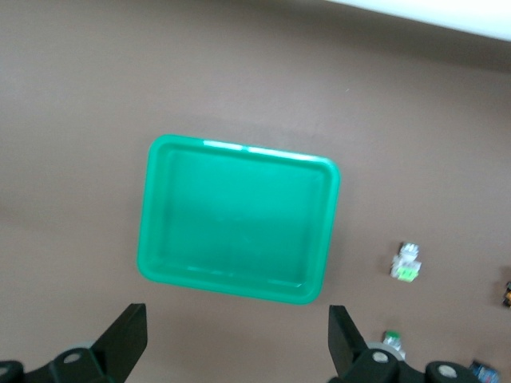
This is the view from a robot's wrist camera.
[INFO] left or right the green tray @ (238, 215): Left
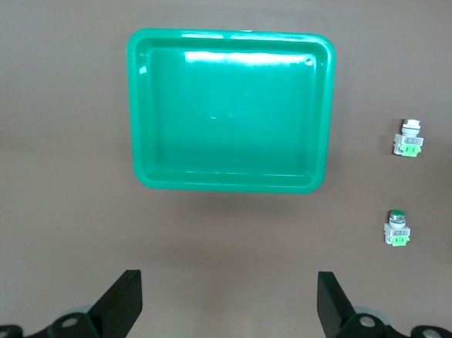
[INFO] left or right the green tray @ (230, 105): Left
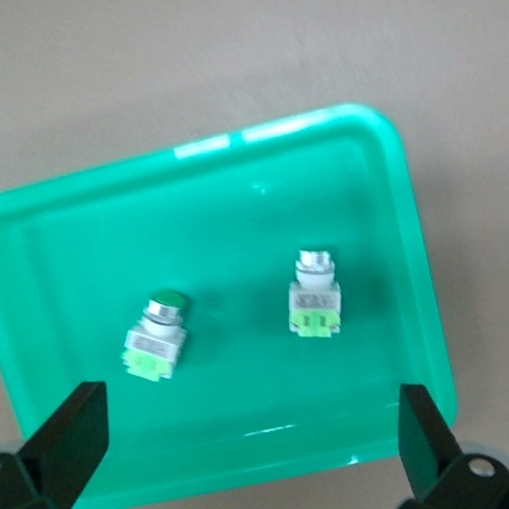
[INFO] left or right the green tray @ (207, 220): Left
